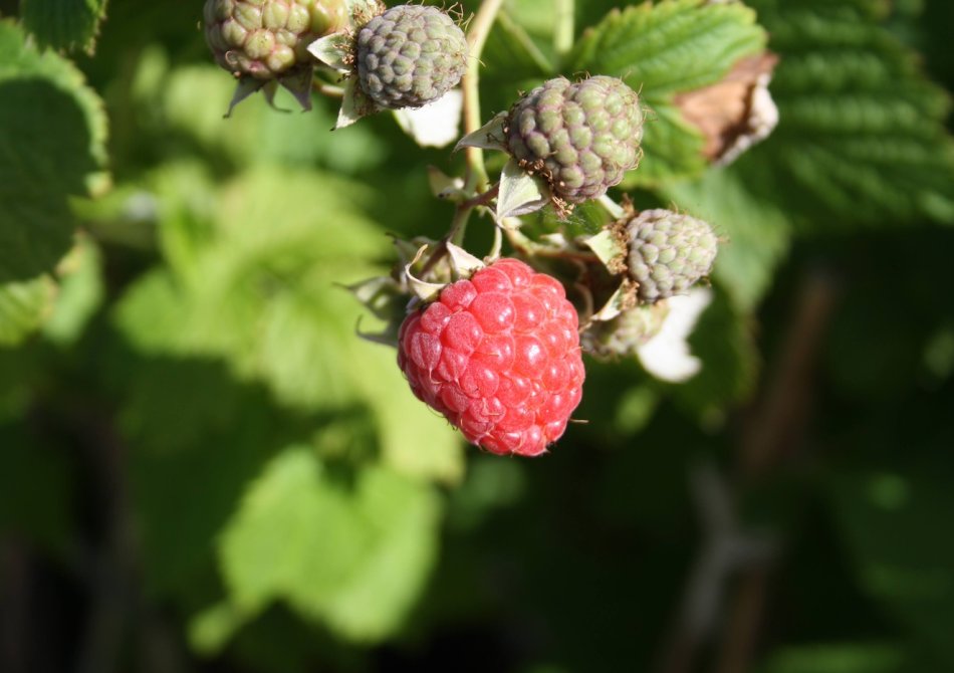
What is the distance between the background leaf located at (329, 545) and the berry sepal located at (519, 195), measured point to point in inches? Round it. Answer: About 6 inches.
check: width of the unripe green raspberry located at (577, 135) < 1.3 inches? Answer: Yep.
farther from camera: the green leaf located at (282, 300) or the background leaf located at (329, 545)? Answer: The background leaf.
